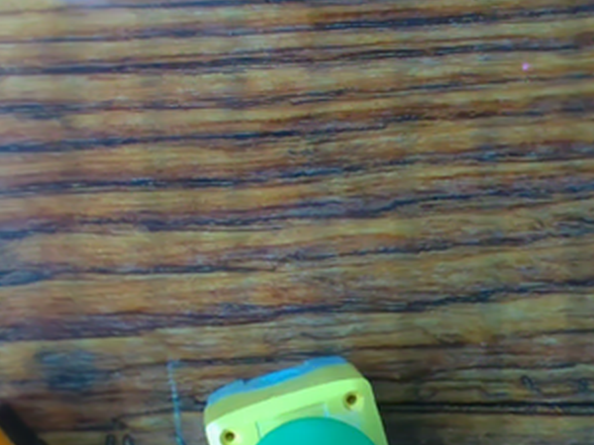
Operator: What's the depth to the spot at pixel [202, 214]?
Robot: 423 mm
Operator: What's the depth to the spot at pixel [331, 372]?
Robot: 382 mm
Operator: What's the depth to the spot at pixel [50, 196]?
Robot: 417 mm
